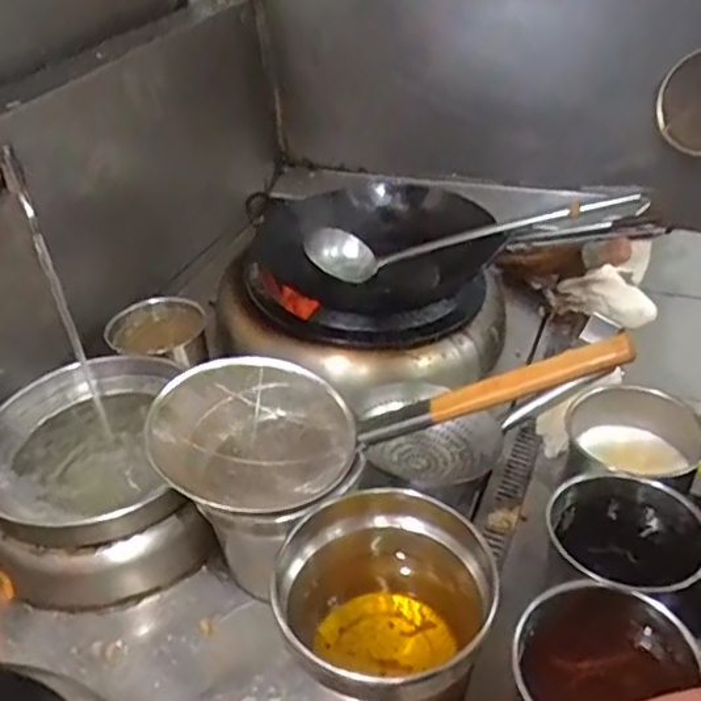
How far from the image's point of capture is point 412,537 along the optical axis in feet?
2.825

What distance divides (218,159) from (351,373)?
0.698 metres

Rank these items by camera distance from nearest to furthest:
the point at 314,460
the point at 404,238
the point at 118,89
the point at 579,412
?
the point at 314,460, the point at 579,412, the point at 118,89, the point at 404,238

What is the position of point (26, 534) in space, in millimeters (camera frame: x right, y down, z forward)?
(-421, 240, 970)

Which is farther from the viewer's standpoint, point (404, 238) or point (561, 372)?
point (404, 238)

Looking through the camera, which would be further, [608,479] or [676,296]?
[676,296]

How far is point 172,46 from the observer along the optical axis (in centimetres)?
139.5

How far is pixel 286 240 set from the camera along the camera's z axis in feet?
4.469

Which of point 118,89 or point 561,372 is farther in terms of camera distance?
point 118,89

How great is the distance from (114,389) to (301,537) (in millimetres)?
508

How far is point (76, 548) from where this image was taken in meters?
0.974

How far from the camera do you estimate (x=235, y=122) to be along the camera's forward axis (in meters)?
1.663

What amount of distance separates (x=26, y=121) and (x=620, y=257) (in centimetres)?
112.6

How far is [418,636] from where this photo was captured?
0.884m

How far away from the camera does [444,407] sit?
0.866 meters

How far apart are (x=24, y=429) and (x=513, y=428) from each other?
74.1 cm

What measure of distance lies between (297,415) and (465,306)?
1.511 ft

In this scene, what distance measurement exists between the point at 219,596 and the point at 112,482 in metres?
0.210

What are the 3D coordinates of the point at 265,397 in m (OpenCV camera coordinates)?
(-0.114, 0.063, 1.000)

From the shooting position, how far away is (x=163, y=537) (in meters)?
0.996

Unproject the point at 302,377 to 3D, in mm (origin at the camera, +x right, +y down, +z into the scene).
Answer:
(-65, 36, 1008)

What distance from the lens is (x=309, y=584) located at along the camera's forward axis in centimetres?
77.1

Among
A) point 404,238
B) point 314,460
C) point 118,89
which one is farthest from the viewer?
point 404,238
